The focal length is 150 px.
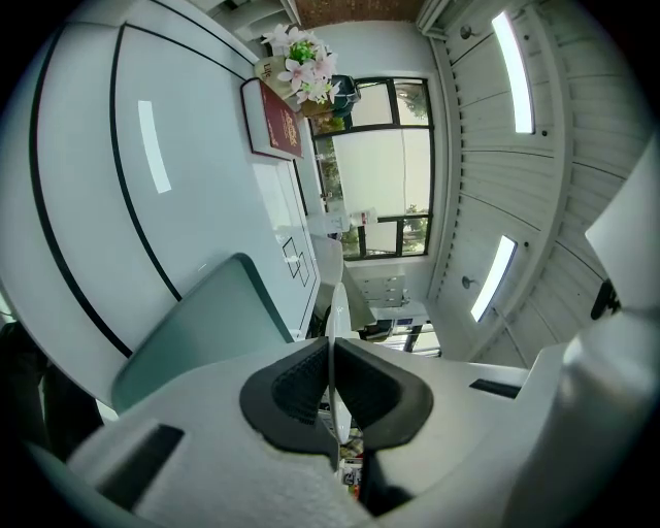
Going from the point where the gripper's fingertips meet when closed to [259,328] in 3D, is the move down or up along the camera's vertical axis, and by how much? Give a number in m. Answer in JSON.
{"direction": "down", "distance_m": 0.064}

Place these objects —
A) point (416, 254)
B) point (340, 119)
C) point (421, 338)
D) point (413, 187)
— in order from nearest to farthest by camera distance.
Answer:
point (340, 119), point (413, 187), point (416, 254), point (421, 338)

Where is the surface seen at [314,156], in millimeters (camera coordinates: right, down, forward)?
(-270, -1785, 2333)

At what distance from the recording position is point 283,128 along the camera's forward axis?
28.8cm

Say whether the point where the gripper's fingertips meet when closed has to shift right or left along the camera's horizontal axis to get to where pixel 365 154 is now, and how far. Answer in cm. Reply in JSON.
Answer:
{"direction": "right", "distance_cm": 62.7}

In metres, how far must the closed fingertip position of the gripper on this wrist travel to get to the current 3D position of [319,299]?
2.755

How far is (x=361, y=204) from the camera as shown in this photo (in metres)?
2.928

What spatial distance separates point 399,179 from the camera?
2.588m

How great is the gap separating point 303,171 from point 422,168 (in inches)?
86.01

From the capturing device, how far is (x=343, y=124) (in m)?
2.174

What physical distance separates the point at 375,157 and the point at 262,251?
298.6 centimetres

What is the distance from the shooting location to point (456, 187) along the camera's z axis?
84.67 inches

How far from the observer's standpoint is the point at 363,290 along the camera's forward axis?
3148 mm

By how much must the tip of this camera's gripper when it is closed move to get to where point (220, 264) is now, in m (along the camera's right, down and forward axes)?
(-0.154, -0.049, 0.073)

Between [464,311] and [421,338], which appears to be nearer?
[464,311]

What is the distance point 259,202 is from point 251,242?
3.51 inches

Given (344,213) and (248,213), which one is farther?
(344,213)

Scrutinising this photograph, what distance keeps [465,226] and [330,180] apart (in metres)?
2.604

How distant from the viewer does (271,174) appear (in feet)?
1.085

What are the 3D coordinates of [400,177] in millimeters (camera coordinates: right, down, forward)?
(1324, -1570, 2566)

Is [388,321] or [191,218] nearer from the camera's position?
[191,218]

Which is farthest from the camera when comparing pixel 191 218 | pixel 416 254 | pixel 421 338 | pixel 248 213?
pixel 421 338

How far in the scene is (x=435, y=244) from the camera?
2.921 m

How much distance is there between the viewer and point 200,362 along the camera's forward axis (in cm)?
12.6

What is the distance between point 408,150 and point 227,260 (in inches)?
129.52

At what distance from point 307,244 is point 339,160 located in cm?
265.9

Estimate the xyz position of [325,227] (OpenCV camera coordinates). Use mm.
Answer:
(-77, -572, 2565)
